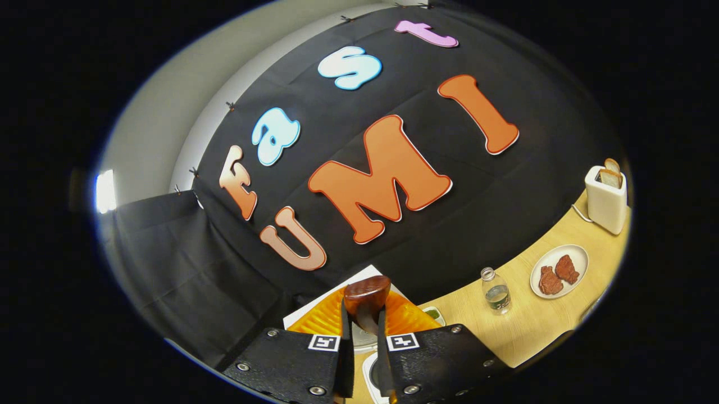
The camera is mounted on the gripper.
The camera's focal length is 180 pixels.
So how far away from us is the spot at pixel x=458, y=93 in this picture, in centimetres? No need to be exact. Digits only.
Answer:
39
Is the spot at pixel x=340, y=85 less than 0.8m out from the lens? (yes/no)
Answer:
Yes
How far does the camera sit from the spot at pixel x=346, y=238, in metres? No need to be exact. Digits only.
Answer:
0.61
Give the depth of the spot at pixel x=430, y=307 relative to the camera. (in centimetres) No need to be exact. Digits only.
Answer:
54
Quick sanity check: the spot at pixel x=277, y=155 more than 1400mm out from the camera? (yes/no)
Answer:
No
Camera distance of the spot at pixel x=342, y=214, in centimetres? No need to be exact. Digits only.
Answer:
58
